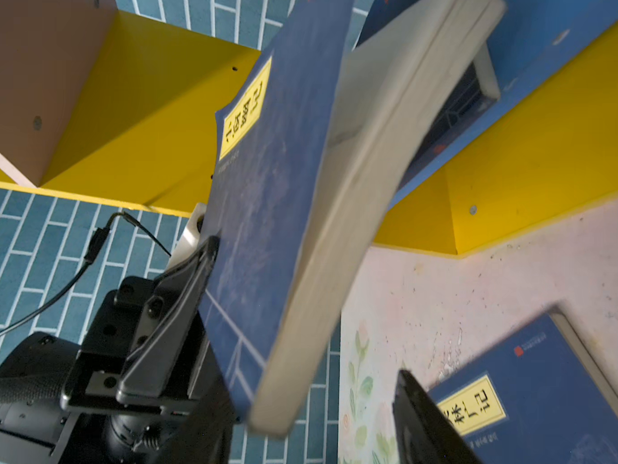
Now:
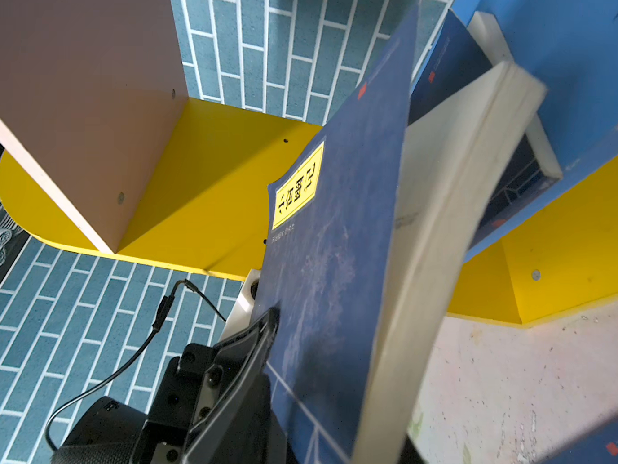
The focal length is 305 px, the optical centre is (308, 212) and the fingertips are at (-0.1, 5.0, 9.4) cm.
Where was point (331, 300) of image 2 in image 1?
[265, 217]
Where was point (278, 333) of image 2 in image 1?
[217, 260]
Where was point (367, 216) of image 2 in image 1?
[305, 123]
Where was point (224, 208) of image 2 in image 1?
[166, 140]
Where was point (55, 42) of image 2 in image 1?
out of view
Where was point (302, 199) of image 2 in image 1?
[248, 123]
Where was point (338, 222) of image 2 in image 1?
[278, 138]
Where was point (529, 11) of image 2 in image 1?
out of view
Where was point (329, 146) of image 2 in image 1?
[277, 61]
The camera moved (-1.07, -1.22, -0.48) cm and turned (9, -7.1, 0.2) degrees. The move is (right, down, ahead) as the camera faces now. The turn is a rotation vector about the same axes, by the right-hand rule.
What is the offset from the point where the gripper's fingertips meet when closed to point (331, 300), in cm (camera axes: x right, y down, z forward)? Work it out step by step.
Match in image 1: (265, 217)
Lens distortion: small, but non-square pixels can throw off triangulation
Estimated depth ≈ 9.6 cm
Right of the camera ≈ 0.7 cm
Down from the camera ≈ 2.6 cm
From the fingertips = (right, down, depth) - fingertips = (0.7, 2.6, 9.6) - (-0.1, 5.0, 9.4) = (0.8, -2.4, 0.2) cm
Is that point where the fingertips would close? no
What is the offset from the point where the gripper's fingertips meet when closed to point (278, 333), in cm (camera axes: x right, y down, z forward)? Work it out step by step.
Match in image 1: (217, 260)
Lens distortion: small, but non-square pixels can throw off triangulation
Estimated depth ≈ 14.1 cm
Right of the camera ≈ -1.4 cm
Down from the camera ≈ 5.2 cm
From the fingertips = (right, down, depth) - fingertips = (-1.4, 5.2, 14.1) - (-0.1, 5.0, 9.4) = (-1.3, 0.2, 4.7) cm
Is that point where the fingertips would close? no
